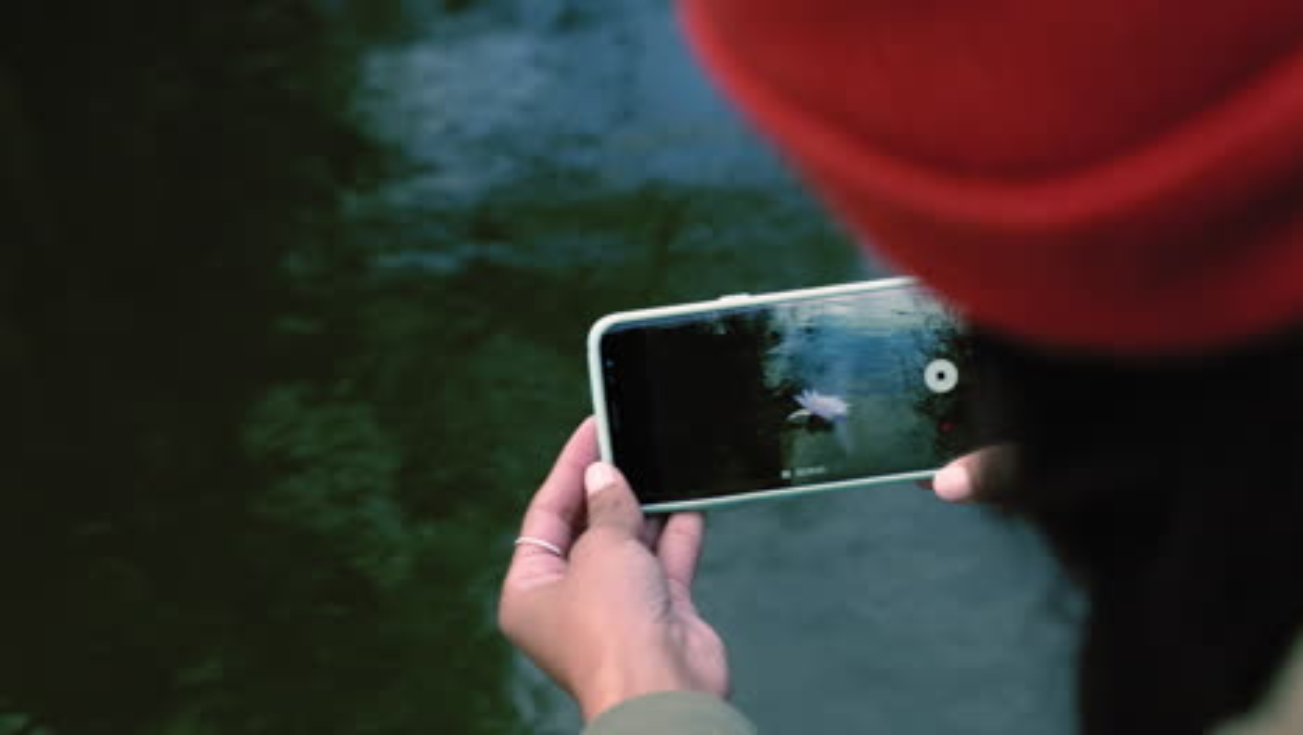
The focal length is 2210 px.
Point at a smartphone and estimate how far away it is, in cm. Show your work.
Position in the image: (780, 393)
Opposite edges: (594, 410), (970, 377)
Apparent span = sqrt((970 - 594)^2 + (410 - 377)^2) = 377 px
Real span: about 15.0 cm
Distance from the camera = focal length * real span / apparent span = 2210 * 15.0 / 377 = 87.9 cm
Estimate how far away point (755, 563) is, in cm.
103.0
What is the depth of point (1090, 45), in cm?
50.7
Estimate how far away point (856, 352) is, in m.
0.88
